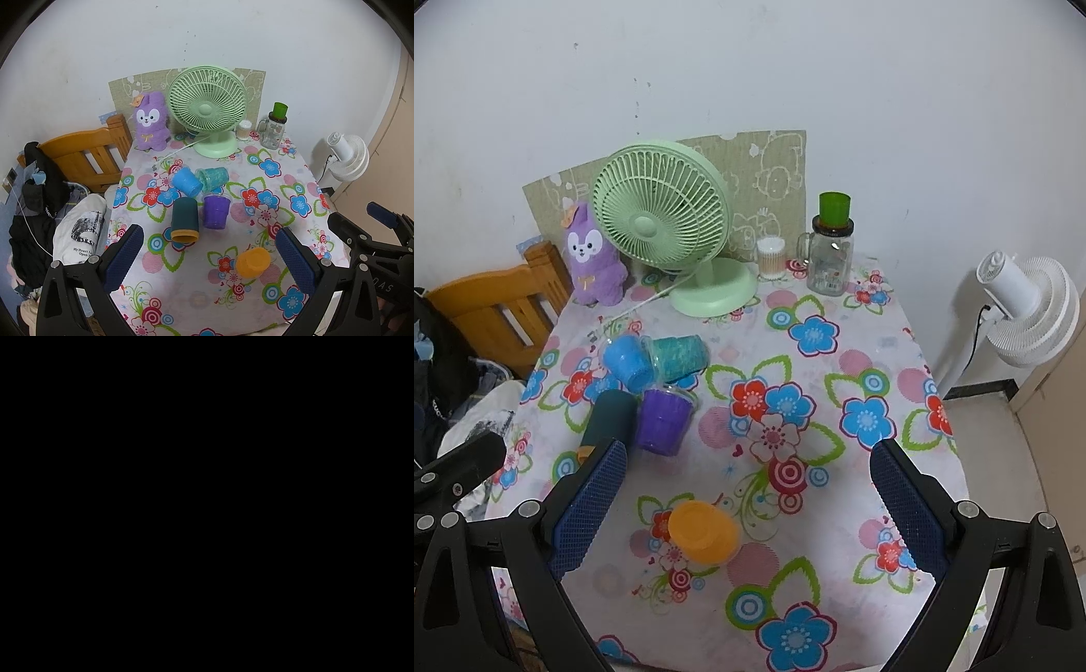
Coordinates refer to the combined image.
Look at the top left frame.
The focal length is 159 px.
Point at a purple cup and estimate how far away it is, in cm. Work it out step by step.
Location: (216, 212)
Opposite edges: (203, 210), (227, 214)
Size in the image = √((227 - 203)² + (214 - 210)²) = 24 px
Actual size ≈ 6.1 cm
Depth = focal length × actual size / size in the image = 159 × 6.1 / 24 = 40.4 cm
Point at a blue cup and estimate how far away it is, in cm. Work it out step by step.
Location: (187, 181)
Opposite edges: (176, 171), (196, 195)
Size in the image = √((196 - 176)² + (195 - 171)²) = 31 px
Actual size ≈ 8.6 cm
Depth = focal length × actual size / size in the image = 159 × 8.6 / 31 = 44.1 cm
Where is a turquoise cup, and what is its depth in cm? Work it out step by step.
Location: (212, 178)
Opposite edges: (201, 182), (227, 171)
Size in the image = √((227 - 201)² + (182 - 171)²) = 28 px
Actual size ≈ 8.3 cm
Depth = focal length × actual size / size in the image = 159 × 8.3 / 28 = 47.1 cm
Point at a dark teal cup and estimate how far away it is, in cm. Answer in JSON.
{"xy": [184, 219], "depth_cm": 36.1}
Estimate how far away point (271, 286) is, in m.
0.300
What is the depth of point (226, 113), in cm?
38.4
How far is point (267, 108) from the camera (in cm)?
60.6
